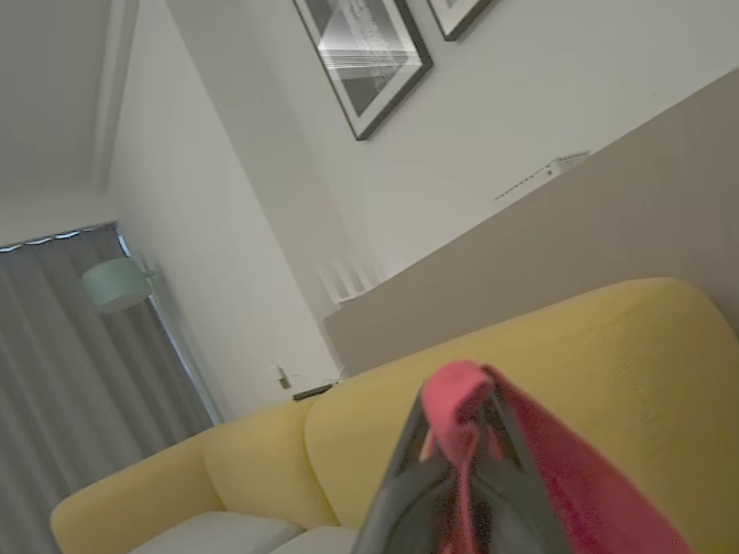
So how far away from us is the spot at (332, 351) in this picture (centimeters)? The spot at (332, 351) lies at roughly 188.6cm from the camera.
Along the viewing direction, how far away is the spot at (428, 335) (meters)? Along the camera's viewing axis, the spot at (428, 335) is 1.426m out.
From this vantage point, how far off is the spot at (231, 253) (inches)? The spot at (231, 253) appears at a camera distance of 90.1in.
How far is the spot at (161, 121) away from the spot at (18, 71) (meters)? The straight-line distance between the spot at (161, 121) and the spot at (18, 71) is 0.607m.
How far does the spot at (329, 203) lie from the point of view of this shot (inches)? Measured from the camera, the spot at (329, 203) is 81.3in away.
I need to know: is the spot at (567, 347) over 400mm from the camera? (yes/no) Yes.
